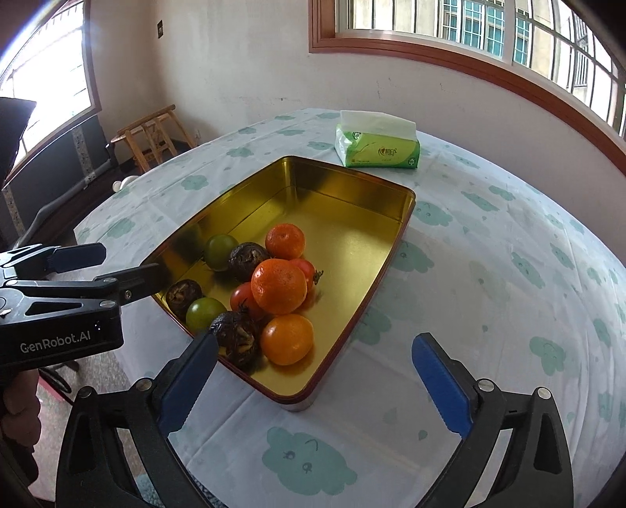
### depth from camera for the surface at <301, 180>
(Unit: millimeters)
~310 millimeters

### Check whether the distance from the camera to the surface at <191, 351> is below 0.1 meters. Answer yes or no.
yes

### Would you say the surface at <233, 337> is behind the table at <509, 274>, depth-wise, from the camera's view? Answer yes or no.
no

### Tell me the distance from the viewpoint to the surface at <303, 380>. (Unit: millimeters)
~162 millimeters

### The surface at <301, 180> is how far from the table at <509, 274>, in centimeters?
~29.6 centimeters

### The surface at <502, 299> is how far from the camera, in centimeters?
~19.9 centimeters

